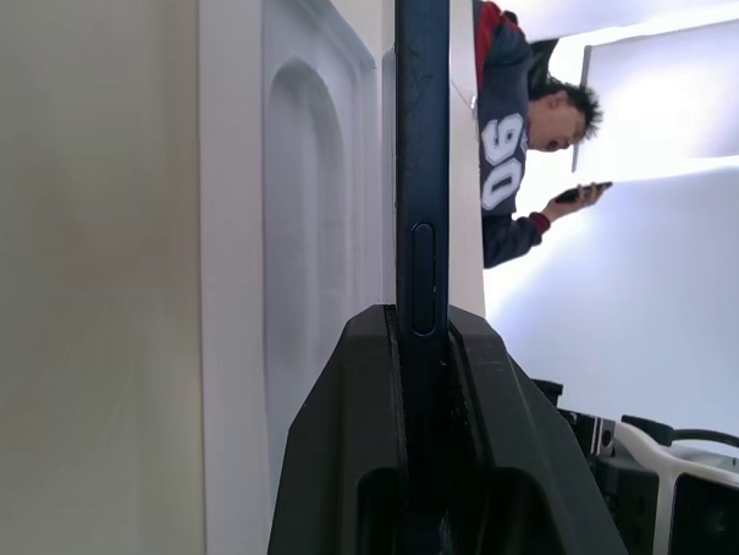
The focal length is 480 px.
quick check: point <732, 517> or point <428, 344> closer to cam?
point <428, 344>
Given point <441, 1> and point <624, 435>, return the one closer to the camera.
point <441, 1>
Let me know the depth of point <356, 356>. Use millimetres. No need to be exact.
73
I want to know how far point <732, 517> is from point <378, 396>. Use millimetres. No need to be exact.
182
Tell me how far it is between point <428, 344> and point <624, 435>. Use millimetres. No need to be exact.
173
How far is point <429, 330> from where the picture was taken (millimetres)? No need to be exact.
75
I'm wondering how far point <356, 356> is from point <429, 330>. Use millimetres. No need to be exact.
12
